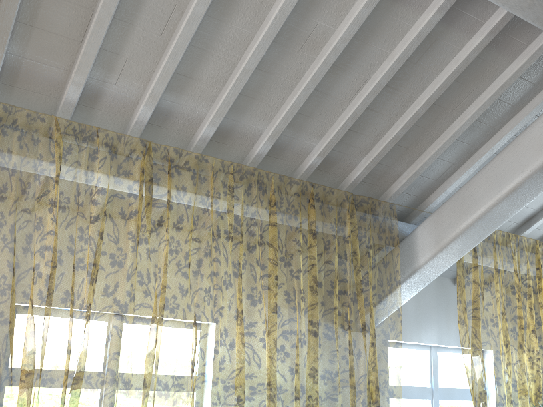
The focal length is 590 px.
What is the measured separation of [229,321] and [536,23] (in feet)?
21.8

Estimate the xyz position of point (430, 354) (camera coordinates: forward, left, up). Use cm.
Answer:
(591, -159, -151)

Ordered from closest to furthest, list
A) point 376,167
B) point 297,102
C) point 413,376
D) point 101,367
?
point 297,102 < point 376,167 < point 413,376 < point 101,367

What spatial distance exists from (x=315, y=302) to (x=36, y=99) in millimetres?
11070

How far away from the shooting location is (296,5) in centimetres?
326

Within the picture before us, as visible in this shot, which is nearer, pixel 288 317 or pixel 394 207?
pixel 288 317

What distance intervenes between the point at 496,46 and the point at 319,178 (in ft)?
4.86

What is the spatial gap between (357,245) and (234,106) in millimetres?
11251

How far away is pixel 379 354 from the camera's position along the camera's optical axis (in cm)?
961

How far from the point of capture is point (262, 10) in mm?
3240

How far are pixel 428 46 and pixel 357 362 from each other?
6459 millimetres

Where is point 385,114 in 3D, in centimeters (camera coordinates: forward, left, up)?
(406, -78, 61)

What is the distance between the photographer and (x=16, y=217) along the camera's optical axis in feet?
28.0

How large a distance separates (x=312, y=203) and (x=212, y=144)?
10.9 m

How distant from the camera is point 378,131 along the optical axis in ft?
13.7

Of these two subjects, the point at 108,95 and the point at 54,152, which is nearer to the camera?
the point at 108,95

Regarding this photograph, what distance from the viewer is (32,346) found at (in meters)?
17.1

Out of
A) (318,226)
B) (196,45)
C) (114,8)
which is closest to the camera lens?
(114,8)

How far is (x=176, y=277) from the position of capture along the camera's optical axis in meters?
9.11

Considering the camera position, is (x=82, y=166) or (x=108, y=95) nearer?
(x=108, y=95)

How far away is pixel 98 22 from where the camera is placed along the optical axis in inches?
119

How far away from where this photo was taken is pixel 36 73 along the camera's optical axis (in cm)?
323

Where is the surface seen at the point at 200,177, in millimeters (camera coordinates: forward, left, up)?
(9454, 1132, 415)
